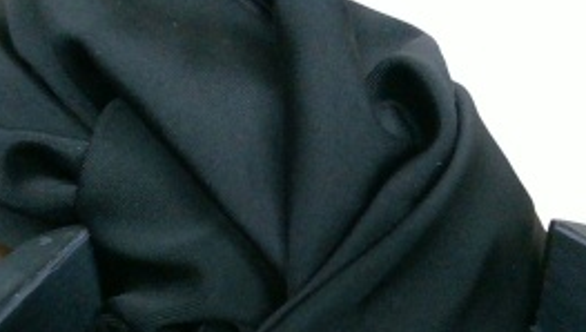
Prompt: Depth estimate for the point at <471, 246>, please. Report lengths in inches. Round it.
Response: 3 inches.

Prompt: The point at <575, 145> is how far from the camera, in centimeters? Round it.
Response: 16 centimeters.

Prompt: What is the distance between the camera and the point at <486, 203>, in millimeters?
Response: 86 millimeters.

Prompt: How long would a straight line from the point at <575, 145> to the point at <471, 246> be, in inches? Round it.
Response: 4 inches.

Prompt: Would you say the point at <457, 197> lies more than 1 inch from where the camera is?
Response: Yes.

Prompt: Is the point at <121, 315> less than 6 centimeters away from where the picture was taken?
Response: No.

